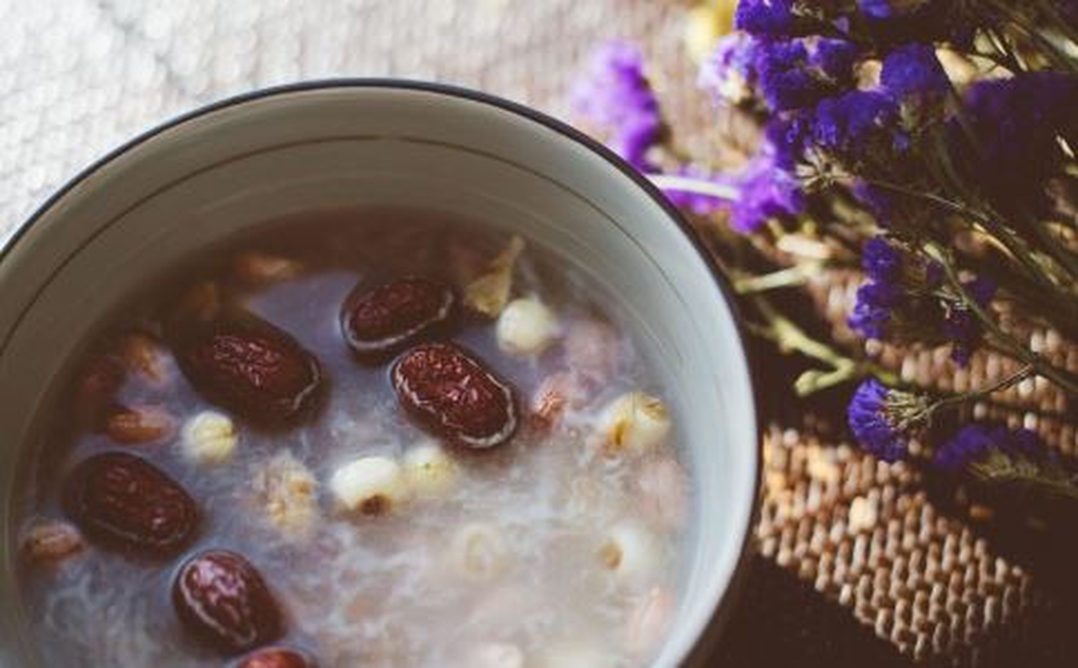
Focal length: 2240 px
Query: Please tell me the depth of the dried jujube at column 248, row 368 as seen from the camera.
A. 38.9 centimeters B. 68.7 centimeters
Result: A. 38.9 centimeters
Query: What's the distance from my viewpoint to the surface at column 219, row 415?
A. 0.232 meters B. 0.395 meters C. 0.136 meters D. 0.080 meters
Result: B. 0.395 meters
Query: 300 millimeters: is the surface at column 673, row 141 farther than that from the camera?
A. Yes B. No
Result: A. Yes
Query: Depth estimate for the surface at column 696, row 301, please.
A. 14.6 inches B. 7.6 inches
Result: A. 14.6 inches
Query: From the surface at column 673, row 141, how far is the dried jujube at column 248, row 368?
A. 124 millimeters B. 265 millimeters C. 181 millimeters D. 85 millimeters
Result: A. 124 millimeters
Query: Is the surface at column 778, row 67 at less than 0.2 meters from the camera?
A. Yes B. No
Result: B. No
